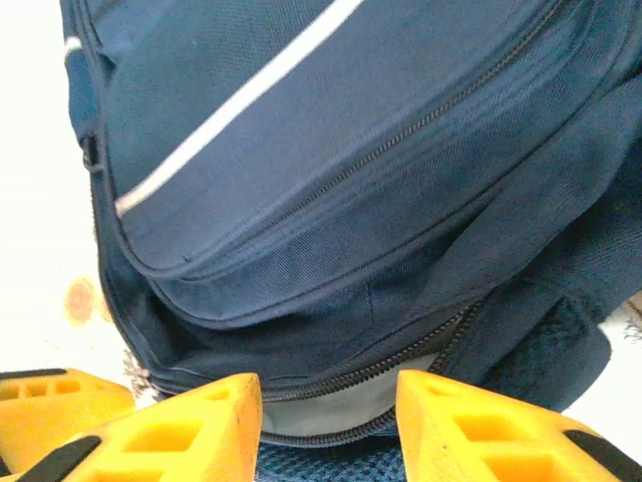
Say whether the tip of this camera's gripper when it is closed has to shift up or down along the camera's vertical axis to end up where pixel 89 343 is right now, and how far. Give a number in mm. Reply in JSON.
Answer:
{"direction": "down", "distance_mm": 39}

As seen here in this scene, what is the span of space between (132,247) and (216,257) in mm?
60

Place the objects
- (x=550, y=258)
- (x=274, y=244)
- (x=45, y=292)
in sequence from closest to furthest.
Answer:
1. (x=550, y=258)
2. (x=274, y=244)
3. (x=45, y=292)

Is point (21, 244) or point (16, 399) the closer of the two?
point (16, 399)

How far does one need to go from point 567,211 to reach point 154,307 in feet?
0.643

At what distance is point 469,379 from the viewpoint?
0.430 feet

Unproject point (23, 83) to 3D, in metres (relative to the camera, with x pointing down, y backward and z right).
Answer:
(-0.161, -0.397, -0.308)

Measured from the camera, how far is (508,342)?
13.0 cm

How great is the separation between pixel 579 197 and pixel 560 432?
0.080 metres

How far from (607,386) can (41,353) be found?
365 millimetres

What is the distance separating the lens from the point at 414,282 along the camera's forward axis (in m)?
0.145

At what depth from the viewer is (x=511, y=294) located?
0.133 metres

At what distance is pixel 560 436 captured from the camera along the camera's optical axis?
61mm

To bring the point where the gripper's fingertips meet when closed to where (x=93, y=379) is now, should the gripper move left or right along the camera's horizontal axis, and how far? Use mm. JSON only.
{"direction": "left", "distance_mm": 120}

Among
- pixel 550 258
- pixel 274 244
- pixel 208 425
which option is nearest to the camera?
pixel 208 425

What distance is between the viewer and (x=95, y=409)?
0.629 ft

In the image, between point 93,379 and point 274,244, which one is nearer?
point 274,244

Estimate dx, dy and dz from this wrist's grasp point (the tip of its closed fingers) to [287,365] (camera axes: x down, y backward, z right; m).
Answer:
(0.015, -0.065, -0.016)

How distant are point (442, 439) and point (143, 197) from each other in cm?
17.9

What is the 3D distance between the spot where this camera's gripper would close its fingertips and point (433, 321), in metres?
0.055

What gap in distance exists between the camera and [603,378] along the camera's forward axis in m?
0.150

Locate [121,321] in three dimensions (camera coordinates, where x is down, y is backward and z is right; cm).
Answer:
(4.3, -20.5, -10.6)

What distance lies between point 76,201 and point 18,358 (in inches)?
5.35

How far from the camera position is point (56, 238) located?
0.322 meters

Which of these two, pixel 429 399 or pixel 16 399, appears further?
pixel 16 399

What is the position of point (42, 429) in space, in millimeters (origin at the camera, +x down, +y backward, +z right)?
(88, -180, -131)

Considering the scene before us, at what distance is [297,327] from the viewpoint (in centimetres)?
16.7
